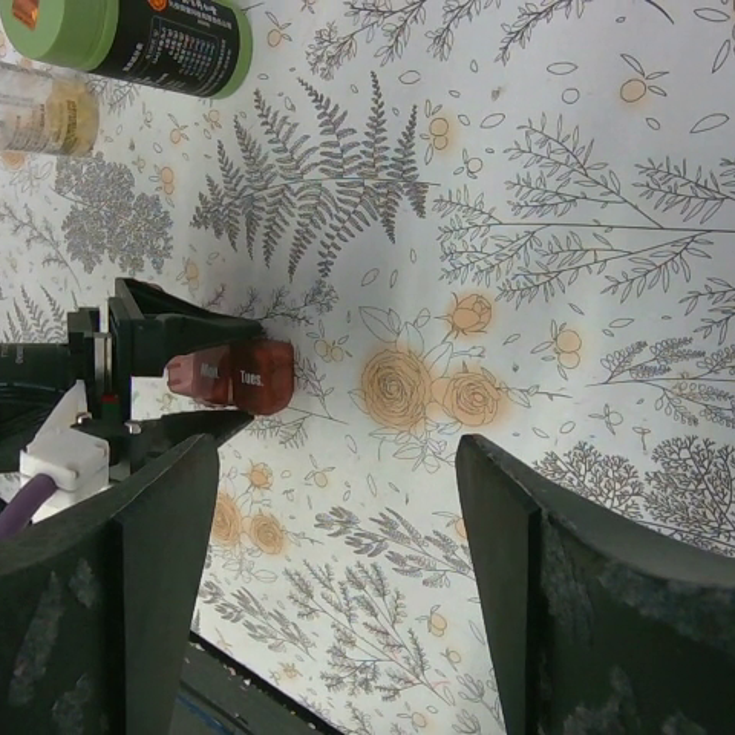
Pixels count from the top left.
(1) With respect to the gripper, is the green bottle at (189, 46) located on the left or on the right?
A) left B) right
Solution: A
(2) How far across, left or right, is the cap at (69, 34) from the jaws?
A) right: 11 centimetres B) left: 11 centimetres
Solution: B
(3) I need the approach-axis distance from the fingertips to the green bottle at (189, 46).
A) 31 centimetres B) 22 centimetres
Solution: B
(4) What forward distance along the tool axis separates the fingertips from the cap at (69, 34)?
A) 18 centimetres B) 10 centimetres C) 31 centimetres D) 55 centimetres
Solution: A
